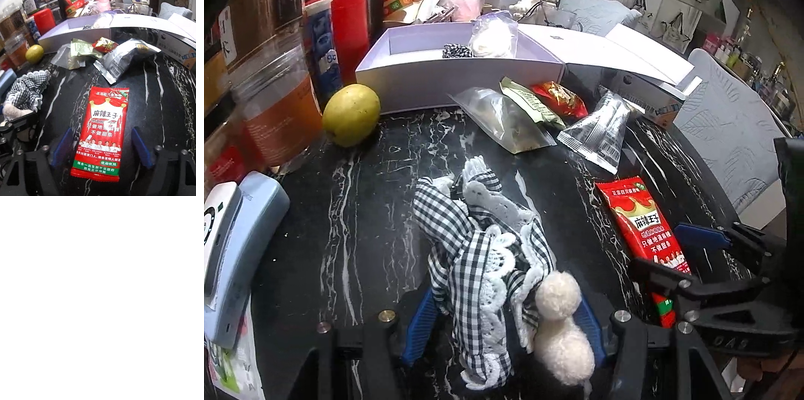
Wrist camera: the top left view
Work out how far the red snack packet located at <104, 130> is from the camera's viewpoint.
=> 117 millimetres
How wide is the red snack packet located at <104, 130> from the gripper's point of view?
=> 54 millimetres
